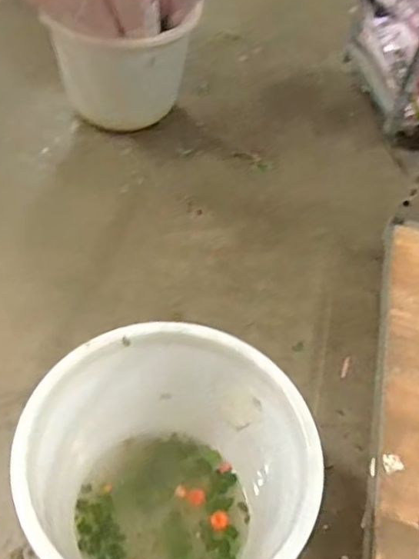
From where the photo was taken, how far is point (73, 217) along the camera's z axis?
215.7cm

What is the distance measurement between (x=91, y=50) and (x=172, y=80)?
0.35m

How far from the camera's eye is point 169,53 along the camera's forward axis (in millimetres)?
2185

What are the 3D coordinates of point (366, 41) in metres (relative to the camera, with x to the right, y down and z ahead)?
(0.651, -0.989, 2.536)

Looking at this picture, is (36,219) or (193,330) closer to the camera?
(193,330)

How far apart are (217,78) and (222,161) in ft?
1.32

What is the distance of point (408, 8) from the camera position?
2297 mm

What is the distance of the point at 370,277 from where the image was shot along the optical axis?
82.73 inches

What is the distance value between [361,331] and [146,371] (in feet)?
2.55

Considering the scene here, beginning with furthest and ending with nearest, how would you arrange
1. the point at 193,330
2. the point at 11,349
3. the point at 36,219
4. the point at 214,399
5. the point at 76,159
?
the point at 76,159, the point at 36,219, the point at 11,349, the point at 214,399, the point at 193,330

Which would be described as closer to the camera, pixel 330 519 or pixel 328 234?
pixel 330 519

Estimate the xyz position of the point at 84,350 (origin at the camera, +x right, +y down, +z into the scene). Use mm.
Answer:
(-266, 150, 1241)

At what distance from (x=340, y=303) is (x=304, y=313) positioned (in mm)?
224

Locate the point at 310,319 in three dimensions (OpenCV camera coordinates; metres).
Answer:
(0.318, 0.127, 1.872)

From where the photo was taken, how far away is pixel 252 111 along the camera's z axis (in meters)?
2.47

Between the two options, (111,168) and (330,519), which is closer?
(330,519)

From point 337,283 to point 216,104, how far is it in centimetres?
92.0

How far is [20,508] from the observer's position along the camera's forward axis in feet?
3.31

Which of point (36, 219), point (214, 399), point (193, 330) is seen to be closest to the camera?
point (193, 330)

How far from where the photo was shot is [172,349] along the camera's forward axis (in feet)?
4.88

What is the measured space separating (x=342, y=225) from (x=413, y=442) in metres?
0.99

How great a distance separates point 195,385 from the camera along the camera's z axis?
1.49 m

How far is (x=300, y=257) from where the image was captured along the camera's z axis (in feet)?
7.26
